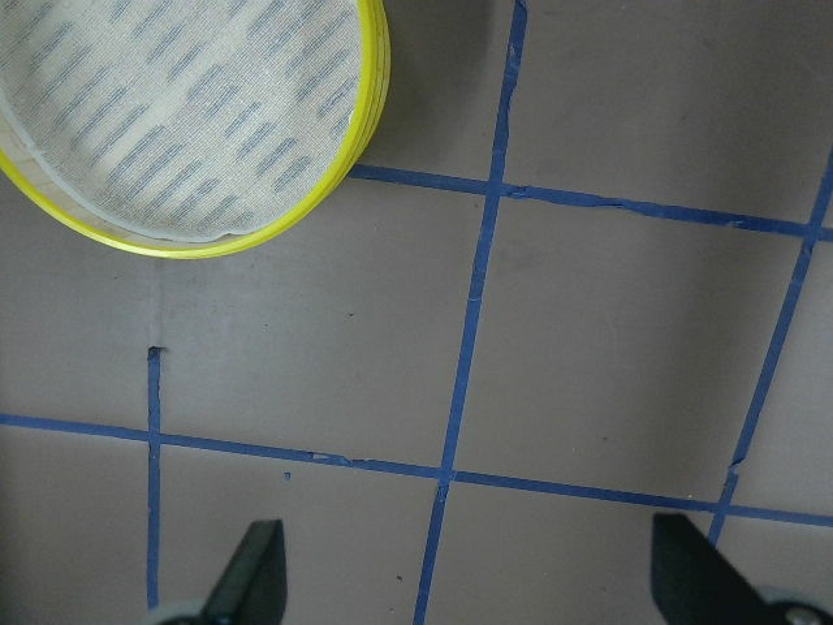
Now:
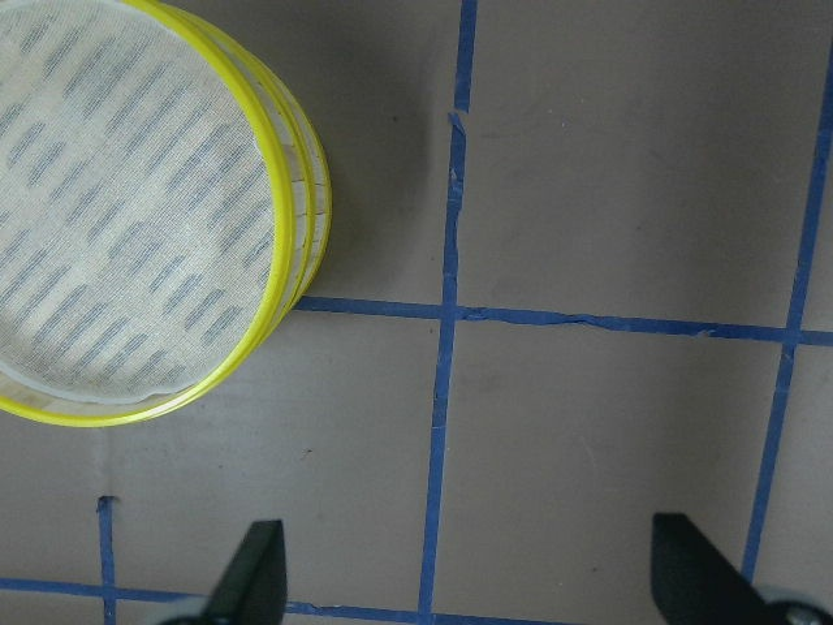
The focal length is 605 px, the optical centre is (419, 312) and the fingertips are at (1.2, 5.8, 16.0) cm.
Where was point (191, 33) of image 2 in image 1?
out of view
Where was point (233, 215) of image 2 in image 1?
[311, 63]
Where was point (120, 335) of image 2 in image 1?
[194, 177]
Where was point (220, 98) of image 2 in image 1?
out of view
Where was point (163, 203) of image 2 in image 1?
[244, 47]
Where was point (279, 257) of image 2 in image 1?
[362, 102]
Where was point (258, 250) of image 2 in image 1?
[333, 101]
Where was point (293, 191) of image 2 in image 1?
[377, 40]
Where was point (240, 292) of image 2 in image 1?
[312, 142]
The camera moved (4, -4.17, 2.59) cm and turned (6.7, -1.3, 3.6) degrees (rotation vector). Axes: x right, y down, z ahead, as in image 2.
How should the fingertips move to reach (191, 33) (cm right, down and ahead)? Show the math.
In image 1: out of view, so can't triangulate
Depth ≈ 26.9 cm
Right of the camera = (x − centre x) × depth / focal length = (191 − 419) × 26.9 / 605 = -10.1 cm
Down from the camera = (y − centre y) × depth / focal length = (33 − 312) × 26.9 / 605 = -12.4 cm
From the fingertips = (right, down, depth) − fingertips = (-10.1, -12.4, 26.9) − (1.2, 5.8, 16.0) = (-11.3, -18.2, 10.9) cm
Between the fingers? no
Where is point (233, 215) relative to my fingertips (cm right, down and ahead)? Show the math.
In image 1: (311, 63)
Lens distortion: small
Corrected for the turn = (311, 63) rotated by (-6.7, 1.3, -3.6) degrees = (316, 149)
Disparity in x = 316 − 233 = 83 px
Pixels from centre = 316 − 419 = -103 px
Depth = (focal length × move right − pixels from centre × move ahead) / disparity = (605 × 4 − (-103) × 2.59) / 83 = (2420 − (-266.77)) / 83 = 2686.77 / 83 = 32.4 cm
Right of the camera = (x − centre x) × depth / focal length = (233 − 419) × 32.4 / 605 = -10.0 cm
Down from the camera = (y − centre y) × depth / focal length = (215 − 312) × 32.4 / 605 = -5.2 cm
From the fingertips = (right, down, depth) − fingertips = (-10.0, -5.2, 32.4) − (1.2, 5.8, 16.0) = (-11.2, -11.0, 16.4) cm
Between the fingers? no
